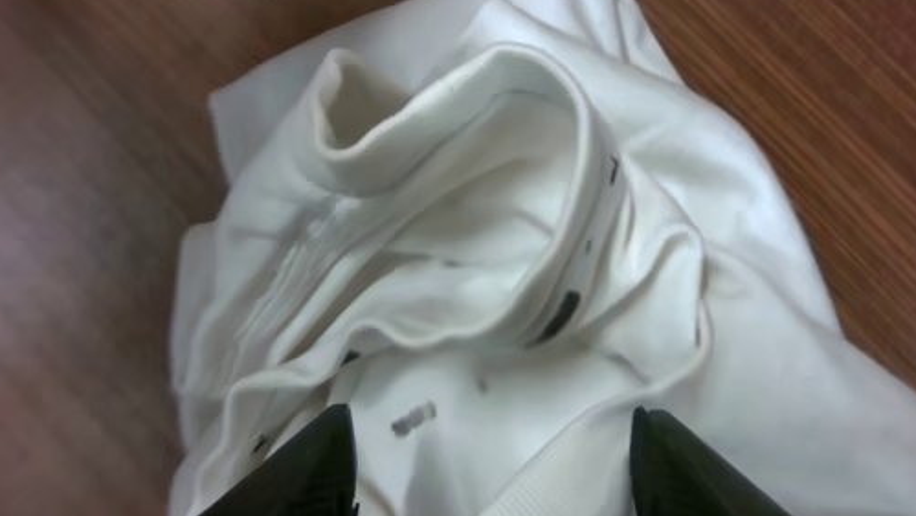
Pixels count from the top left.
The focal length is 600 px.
* **tool tip to the white cloth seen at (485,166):** 45 mm.
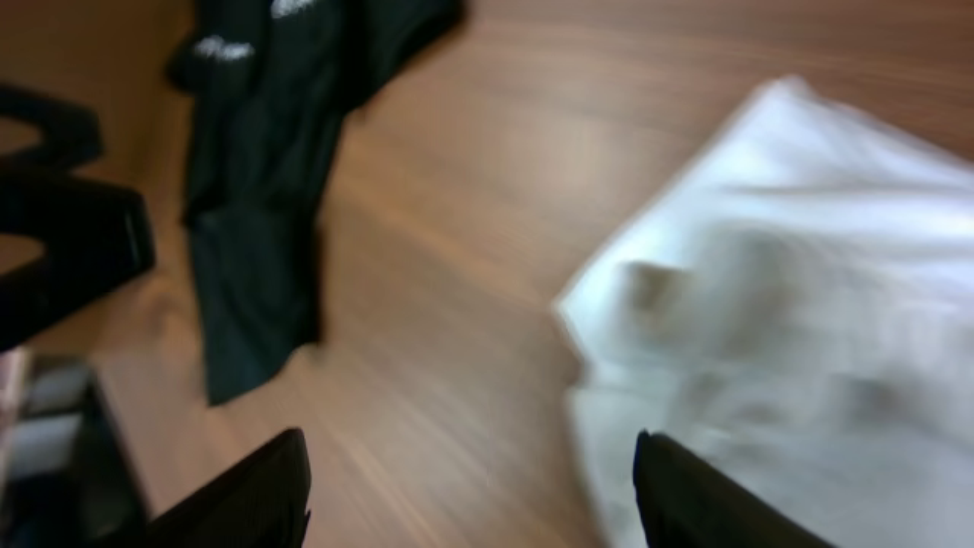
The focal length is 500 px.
* **tool tip to the white cloth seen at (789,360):** 140 mm.
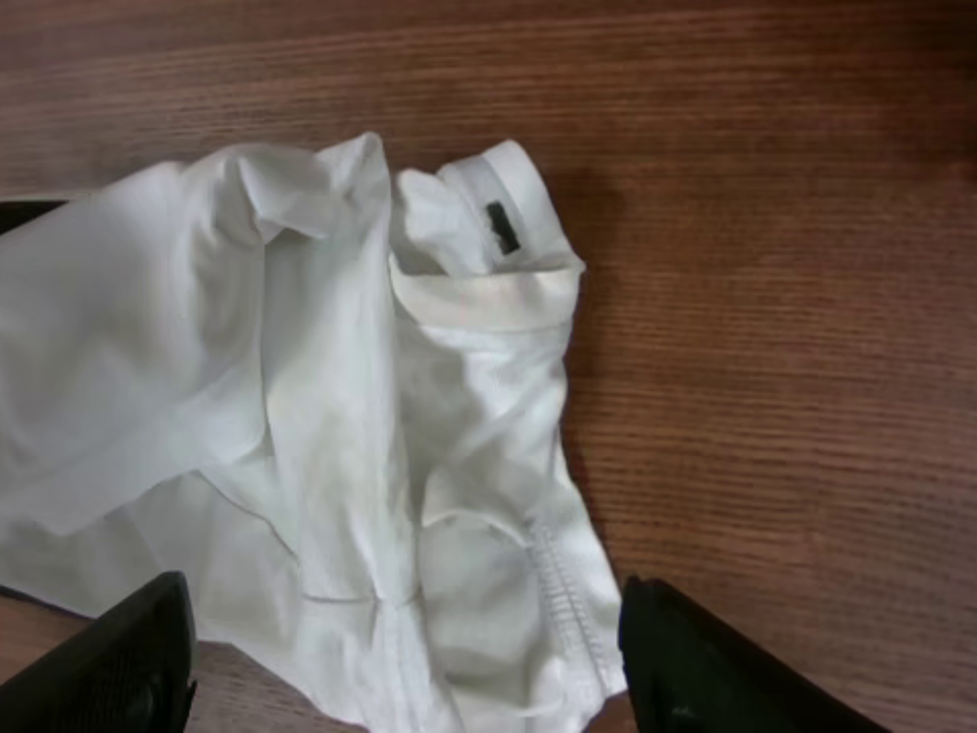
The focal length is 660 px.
* **tool tip to the white cloth seen at (245,383):** 106 mm.
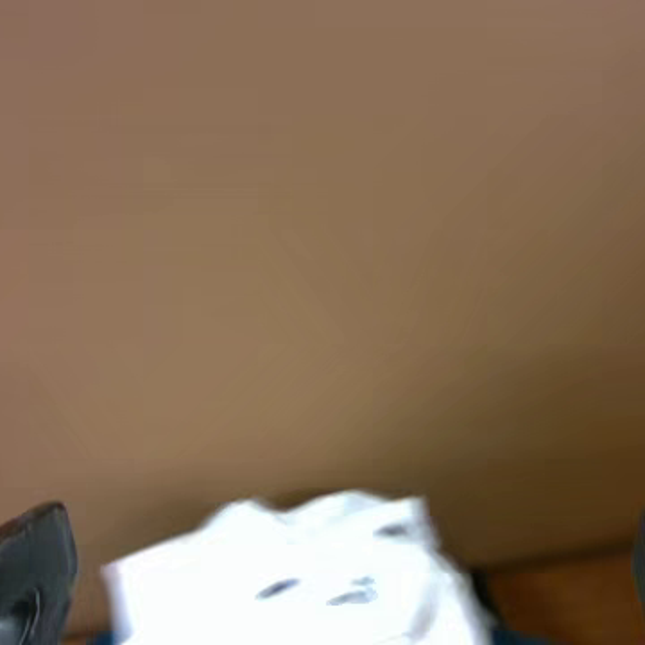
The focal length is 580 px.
* **tool tip to the white cloth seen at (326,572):** 165 mm.
